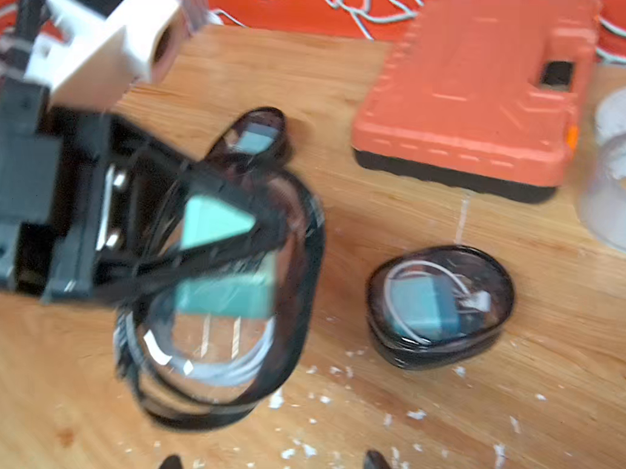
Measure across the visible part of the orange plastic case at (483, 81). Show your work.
Actual size ≈ 18.6 cm
Opposite edges: (387, 61), (581, 102)
Size in pixels = sqrt((581 - 387)^2 + (102 - 61)^2) = 198 px
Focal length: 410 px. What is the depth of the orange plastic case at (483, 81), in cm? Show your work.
Distance from the camera = focal length * actual size / size in pixels = 410 * 18.6 / 198 = 38.5 cm
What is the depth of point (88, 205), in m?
0.142
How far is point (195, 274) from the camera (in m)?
0.161
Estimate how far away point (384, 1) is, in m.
0.587
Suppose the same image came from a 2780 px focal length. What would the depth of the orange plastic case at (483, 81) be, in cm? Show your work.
Distance from the camera = focal length * actual size / size in pixels = 2780 * 18.6 / 198 = 261.2 cm
